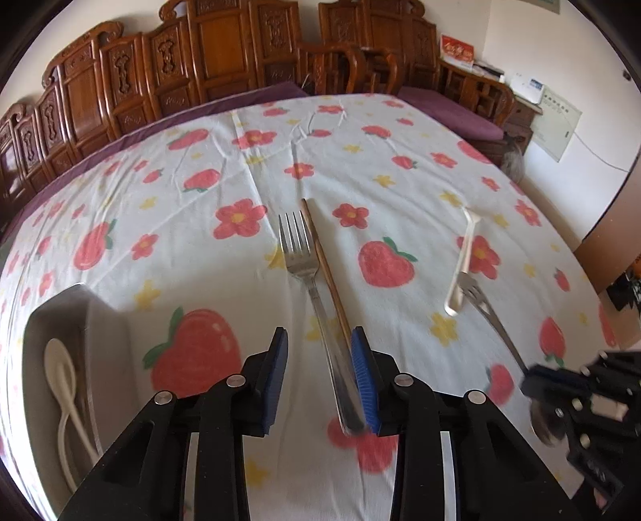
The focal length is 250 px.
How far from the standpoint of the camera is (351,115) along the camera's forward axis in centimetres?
39.0

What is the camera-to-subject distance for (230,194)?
0.251 meters

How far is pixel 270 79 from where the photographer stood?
83.2 cm

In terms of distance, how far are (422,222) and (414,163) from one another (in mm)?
122

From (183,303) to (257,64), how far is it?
43.58 inches

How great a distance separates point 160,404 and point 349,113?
492 millimetres

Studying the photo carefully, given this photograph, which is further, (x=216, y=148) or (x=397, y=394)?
(x=216, y=148)

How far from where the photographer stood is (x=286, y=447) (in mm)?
125

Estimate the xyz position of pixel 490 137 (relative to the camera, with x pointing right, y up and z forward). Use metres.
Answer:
(0.691, 0.550, 0.712)

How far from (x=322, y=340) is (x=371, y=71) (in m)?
0.853

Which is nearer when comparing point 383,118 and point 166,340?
point 166,340

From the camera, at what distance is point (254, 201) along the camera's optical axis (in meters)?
0.244

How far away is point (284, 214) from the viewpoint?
23.2cm

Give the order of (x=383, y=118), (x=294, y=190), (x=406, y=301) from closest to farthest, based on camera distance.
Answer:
(x=406, y=301)
(x=294, y=190)
(x=383, y=118)

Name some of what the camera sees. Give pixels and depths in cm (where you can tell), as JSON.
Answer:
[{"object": "brown chopstick", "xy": [325, 273], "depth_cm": 19.4}, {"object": "grey tray", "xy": [60, 313]}, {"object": "steel fork", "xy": [299, 257], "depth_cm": 20.4}, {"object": "white spoon", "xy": [60, 369]}]

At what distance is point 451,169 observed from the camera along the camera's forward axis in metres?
0.300

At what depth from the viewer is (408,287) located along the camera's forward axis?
19.1 cm

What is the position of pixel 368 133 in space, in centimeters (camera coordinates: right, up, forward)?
(7.7, 22.2, 34.3)
